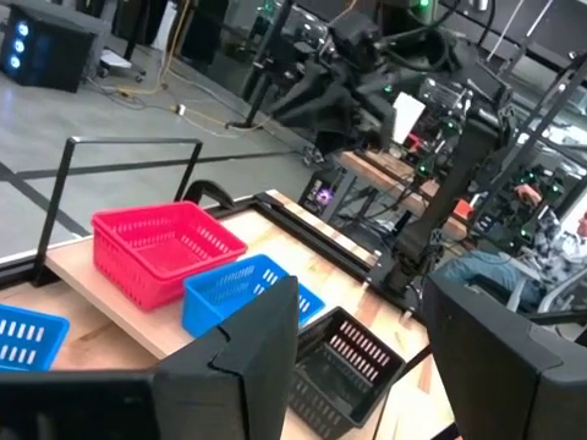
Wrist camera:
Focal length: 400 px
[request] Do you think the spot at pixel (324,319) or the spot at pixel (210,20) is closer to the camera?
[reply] the spot at pixel (324,319)
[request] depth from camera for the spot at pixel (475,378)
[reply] 0.074 m
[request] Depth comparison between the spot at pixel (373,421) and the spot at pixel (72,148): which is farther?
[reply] the spot at pixel (373,421)
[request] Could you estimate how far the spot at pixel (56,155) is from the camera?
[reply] 2.394 m
